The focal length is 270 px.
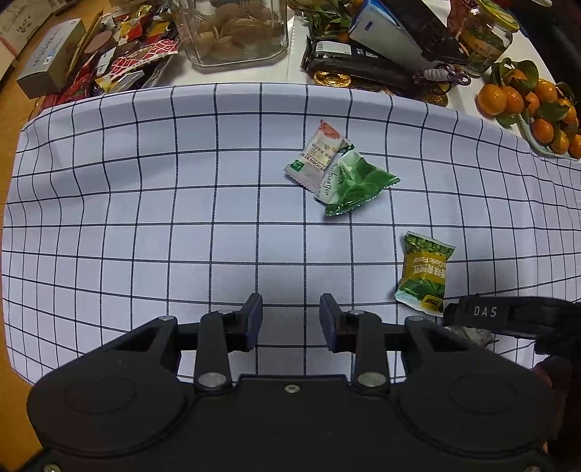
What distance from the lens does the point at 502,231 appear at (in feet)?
0.761

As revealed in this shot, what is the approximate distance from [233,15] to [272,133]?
0.134 metres

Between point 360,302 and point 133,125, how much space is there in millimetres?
263

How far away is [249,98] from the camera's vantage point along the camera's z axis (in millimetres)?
209

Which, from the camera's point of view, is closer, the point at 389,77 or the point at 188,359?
the point at 188,359

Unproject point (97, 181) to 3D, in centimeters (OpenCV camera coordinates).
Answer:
(-20.1, -5.7, 22.1)

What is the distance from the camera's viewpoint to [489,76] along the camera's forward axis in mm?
277

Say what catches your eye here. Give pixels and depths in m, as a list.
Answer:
- white snack packet (312, 159): 0.221 m
- green leaf packet (358, 185): 0.209 m
- green-and-yellow packet (425, 272): 0.201 m

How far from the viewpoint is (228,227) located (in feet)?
0.750

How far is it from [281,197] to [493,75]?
346 millimetres

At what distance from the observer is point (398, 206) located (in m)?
0.235

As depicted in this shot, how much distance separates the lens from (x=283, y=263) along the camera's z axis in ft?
0.733

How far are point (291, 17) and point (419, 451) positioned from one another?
1.294 ft

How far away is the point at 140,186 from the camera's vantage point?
9.21 inches

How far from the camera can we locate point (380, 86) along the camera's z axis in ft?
0.814

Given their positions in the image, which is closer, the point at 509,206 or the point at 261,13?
the point at 261,13

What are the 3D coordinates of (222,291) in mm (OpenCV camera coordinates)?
(-59, 46, 218)

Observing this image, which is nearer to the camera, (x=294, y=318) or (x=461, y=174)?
(x=294, y=318)
